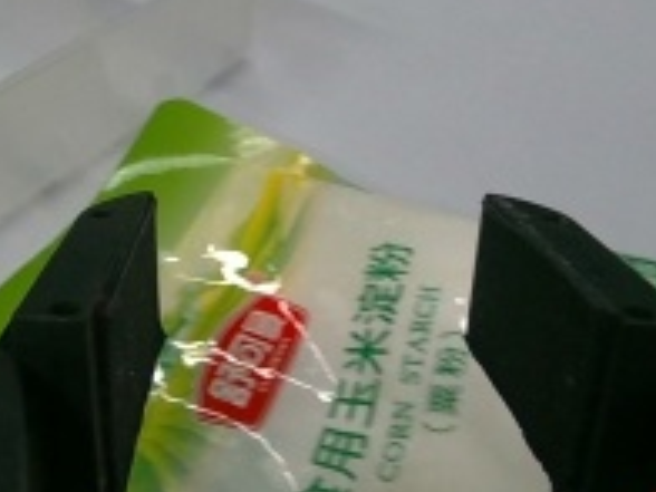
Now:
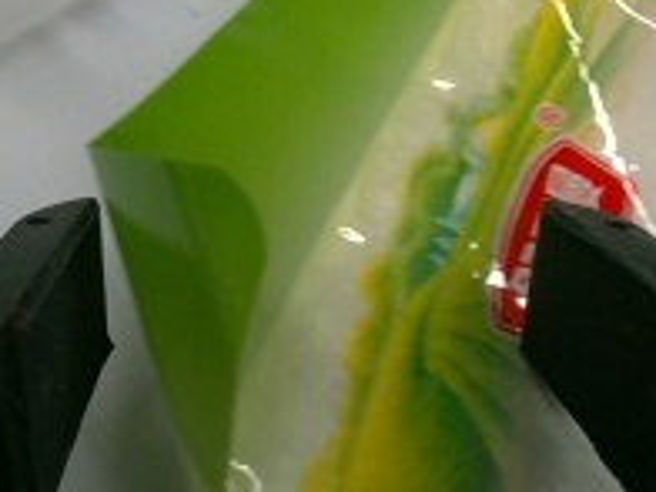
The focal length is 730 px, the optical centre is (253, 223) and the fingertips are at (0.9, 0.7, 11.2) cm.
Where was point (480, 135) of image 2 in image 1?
[199, 300]
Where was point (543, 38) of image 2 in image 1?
[254, 227]
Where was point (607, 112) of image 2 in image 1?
[291, 268]
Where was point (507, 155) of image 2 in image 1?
[217, 310]
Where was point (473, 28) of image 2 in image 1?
[206, 230]
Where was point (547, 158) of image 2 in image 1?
[249, 307]
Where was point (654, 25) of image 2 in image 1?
[323, 203]
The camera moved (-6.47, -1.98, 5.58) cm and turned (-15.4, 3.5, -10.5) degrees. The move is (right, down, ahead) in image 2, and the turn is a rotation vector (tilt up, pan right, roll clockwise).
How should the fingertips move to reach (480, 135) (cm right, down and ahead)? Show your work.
Match in image 1: (199, 300)
Lens distortion: small
Without the rotation = (199, 300) rotated by (15.4, -3.5, 10.5) degrees = (158, 88)
Parallax in x = 158 - 480 = -322 px
Pixels from centre = 158 - 253 = -95 px
Depth = (focal length * move right - pixels from centre * move ahead) / parallax = (730 * (-6.47) - (-95) * 5.58) / (-322) = (-4723.1 - (-530.1)) / (-322) = -4193 / (-322) = 13.0 cm
Right of the camera = (x - centre x) * depth / focal length = (480 - 253) * 13.0 / 730 = 4.0 cm
Down from the camera = (y - centre y) * depth / focal length = (135 - 223) * 13.0 / 730 = -1.6 cm
Offset = (right, down, depth) - fingertips = (4.0, -1.6, 13.0) - (0.9, 0.7, 11.2) = (3.1, -2.3, 1.8) cm
Between the fingers? no
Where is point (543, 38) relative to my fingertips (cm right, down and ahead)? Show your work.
Match in image 1: (254, 227)
Lens distortion: small
Without the rotation = (254, 227) rotated by (15.4, -3.5, 10.5) degrees = (226, 23)
Parallax in x = 226 - 543 = -317 px
Pixels from centre = 226 - 253 = -27 px
Depth = (focal length * move right - pixels from centre * move ahead) / parallax = (730 * (-6.47) - (-27) * 5.58) / (-317) = (-4723.1 - (-150.66)) / (-317) = -4572.44 / (-317) = 14.4 cm
Right of the camera = (x - centre x) * depth / focal length = (543 - 253) * 14.4 / 730 = 5.7 cm
Down from the camera = (y - centre y) * depth / focal length = (38 - 223) * 14.4 / 730 = -3.6 cm
Offset = (right, down, depth) - fingertips = (5.7, -3.6, 14.4) - (0.9, 0.7, 11.2) = (4.8, -4.3, 3.2) cm
Between the fingers? no
